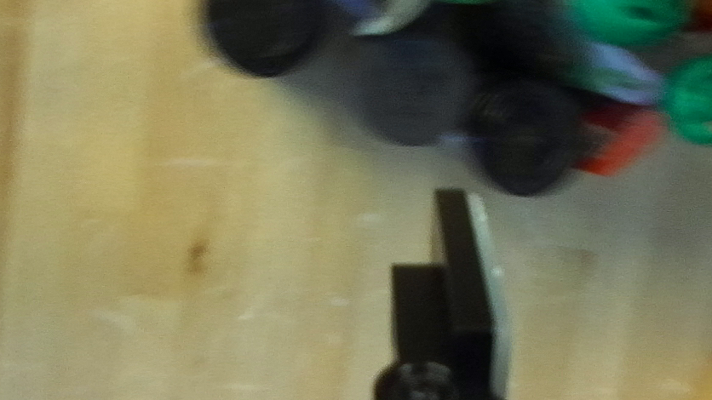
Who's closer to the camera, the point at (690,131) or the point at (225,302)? point at (690,131)
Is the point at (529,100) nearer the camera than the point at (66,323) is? Yep
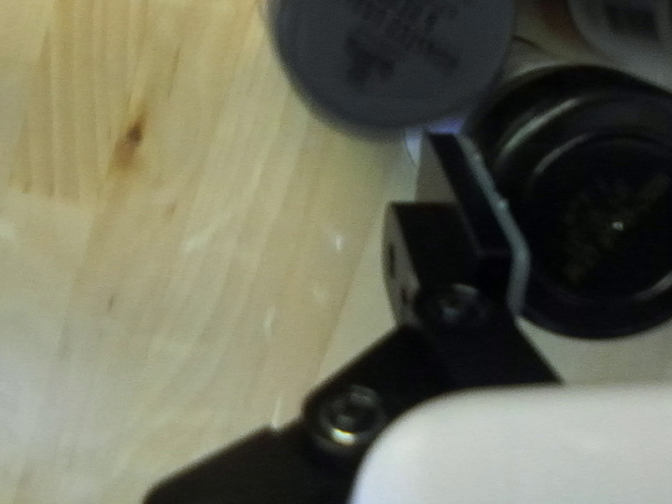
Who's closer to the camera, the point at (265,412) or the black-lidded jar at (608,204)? black-lidded jar at (608,204)
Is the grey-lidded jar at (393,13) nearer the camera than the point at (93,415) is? Yep
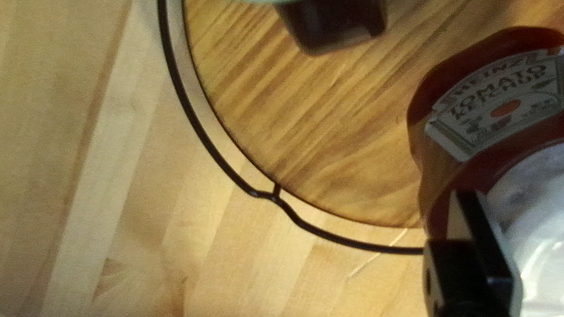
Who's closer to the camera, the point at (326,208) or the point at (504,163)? point at (504,163)
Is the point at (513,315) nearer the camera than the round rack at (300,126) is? Yep
